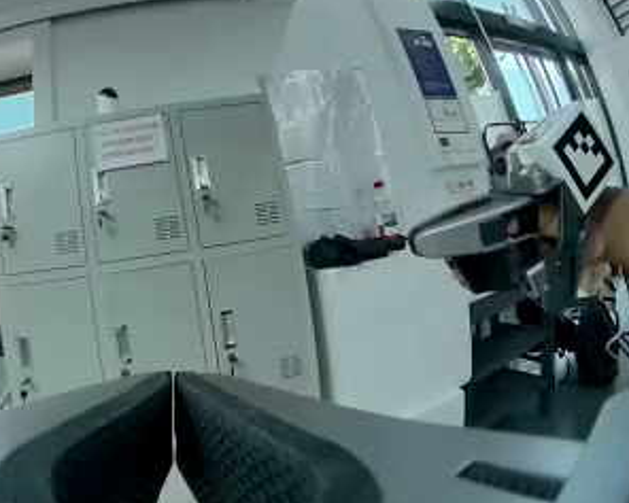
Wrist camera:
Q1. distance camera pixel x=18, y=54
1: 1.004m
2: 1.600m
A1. 1

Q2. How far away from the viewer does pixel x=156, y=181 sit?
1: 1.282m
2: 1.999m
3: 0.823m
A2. 3

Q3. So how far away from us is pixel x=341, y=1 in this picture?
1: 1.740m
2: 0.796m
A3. 1

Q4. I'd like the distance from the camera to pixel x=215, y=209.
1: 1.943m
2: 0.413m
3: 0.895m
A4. 3

